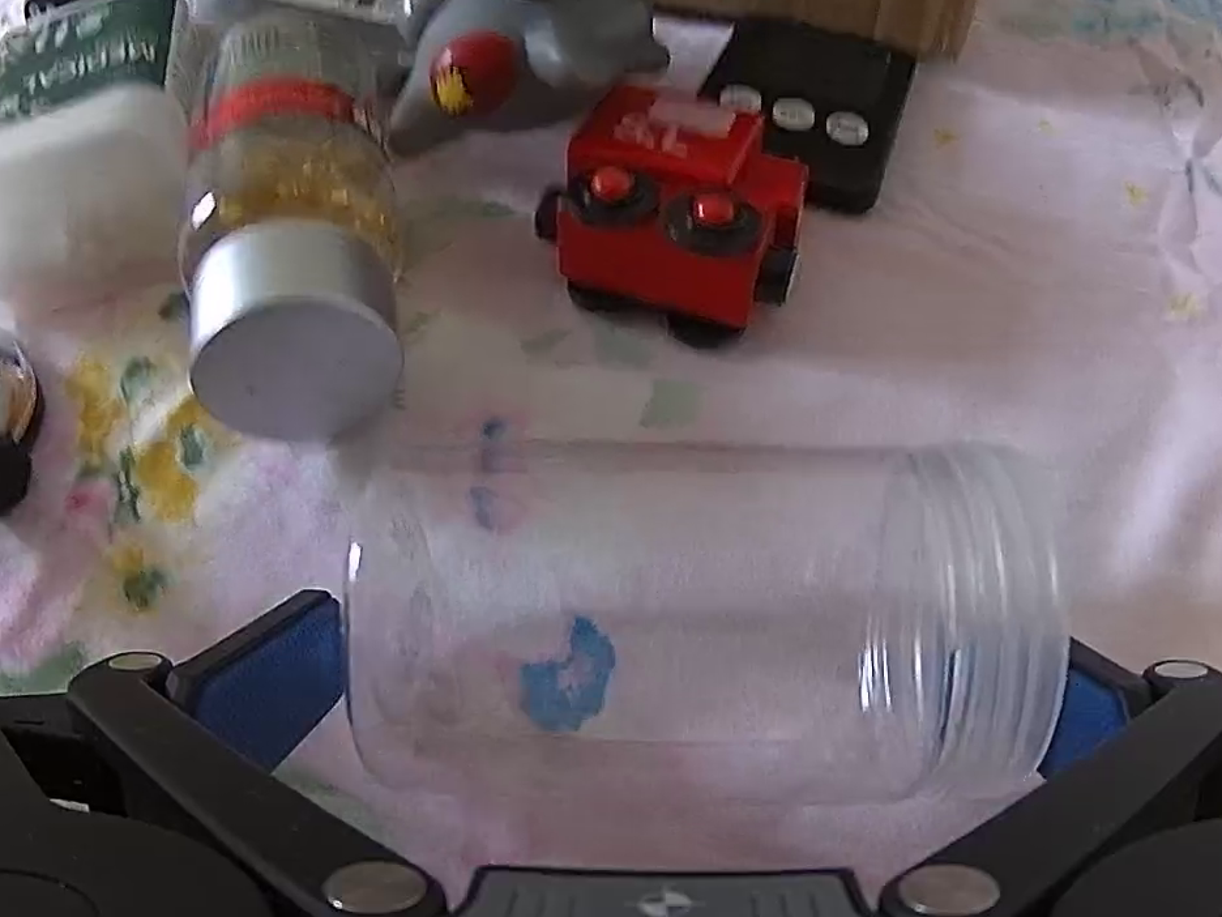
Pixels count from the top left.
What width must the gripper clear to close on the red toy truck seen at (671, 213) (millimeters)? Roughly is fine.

~48 mm.

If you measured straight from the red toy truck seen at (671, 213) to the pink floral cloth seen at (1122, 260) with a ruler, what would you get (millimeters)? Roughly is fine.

~118 mm.

